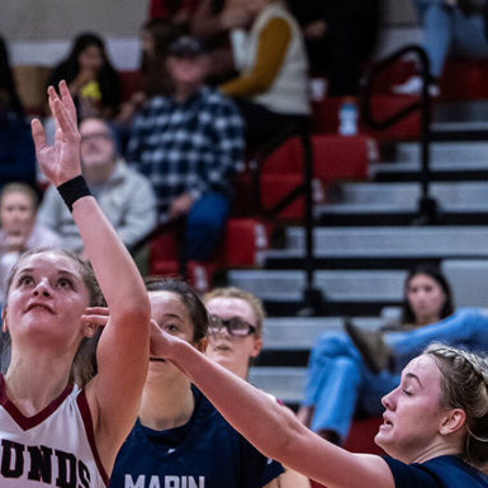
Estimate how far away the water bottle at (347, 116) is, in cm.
1565.2
